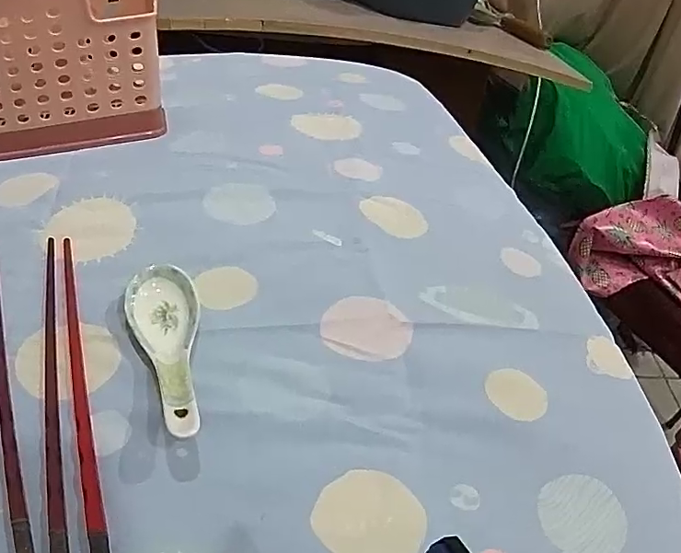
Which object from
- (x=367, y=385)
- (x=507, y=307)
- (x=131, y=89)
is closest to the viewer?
(x=367, y=385)

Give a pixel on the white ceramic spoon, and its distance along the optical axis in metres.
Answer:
(167, 334), 0.272 metres

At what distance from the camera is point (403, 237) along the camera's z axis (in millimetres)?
369

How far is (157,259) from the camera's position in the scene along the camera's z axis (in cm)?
31.8

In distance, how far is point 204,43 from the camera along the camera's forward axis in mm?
705

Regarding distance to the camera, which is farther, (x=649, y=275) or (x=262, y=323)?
(x=649, y=275)

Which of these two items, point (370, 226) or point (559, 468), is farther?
point (370, 226)

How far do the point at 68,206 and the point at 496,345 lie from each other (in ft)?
0.918

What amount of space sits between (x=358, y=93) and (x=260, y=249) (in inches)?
12.26

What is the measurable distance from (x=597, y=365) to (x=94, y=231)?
315mm

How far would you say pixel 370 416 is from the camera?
0.833ft

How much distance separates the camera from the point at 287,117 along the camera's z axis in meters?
0.497

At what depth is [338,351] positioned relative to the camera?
0.921 ft

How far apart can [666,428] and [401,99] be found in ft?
4.191

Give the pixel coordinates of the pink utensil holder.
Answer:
[42, 58]

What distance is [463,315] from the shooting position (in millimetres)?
321

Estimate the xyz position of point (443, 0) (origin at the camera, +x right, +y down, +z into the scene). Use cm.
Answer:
(17.7, -42.1, 79.2)

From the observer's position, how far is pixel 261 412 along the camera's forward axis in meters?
0.245

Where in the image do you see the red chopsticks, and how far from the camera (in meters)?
(84, 432), 0.218 meters

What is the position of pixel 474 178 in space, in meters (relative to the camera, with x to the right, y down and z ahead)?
(0.113, -0.083, 0.463)
